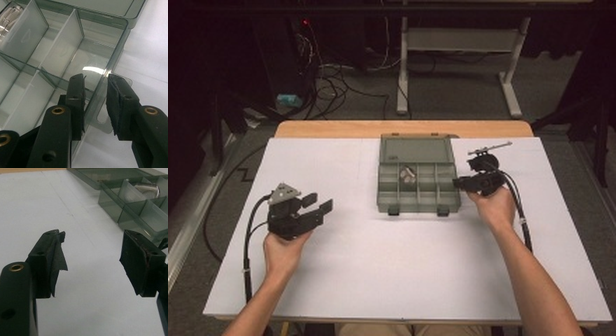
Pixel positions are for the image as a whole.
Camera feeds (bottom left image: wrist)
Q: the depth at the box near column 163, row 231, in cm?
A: ~19.8cm
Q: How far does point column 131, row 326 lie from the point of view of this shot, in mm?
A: ~157mm
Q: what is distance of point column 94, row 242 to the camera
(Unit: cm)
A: ~22.1cm
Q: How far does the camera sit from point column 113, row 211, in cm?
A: ~25.0cm
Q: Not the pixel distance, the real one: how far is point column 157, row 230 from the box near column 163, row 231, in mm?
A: ~40mm
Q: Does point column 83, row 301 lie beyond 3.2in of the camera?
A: Yes
